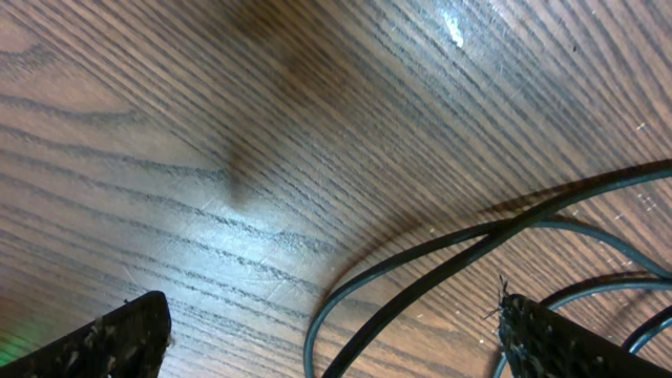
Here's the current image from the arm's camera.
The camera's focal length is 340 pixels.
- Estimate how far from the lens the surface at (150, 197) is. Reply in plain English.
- The camera sees the surface at (150, 197) at a depth of 12.3 cm.
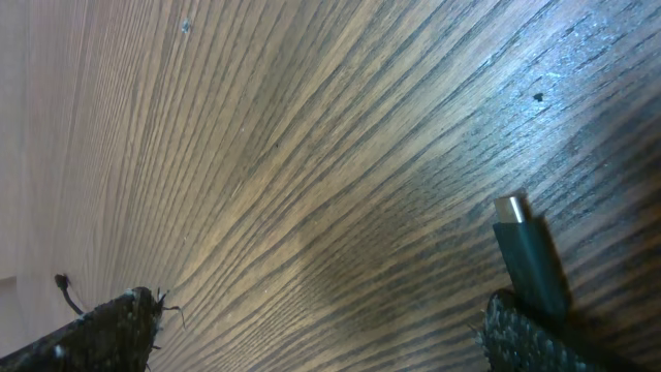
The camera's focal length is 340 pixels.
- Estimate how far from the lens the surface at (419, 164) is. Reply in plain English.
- The camera sees the surface at (419, 164) at a depth of 10.6 cm.
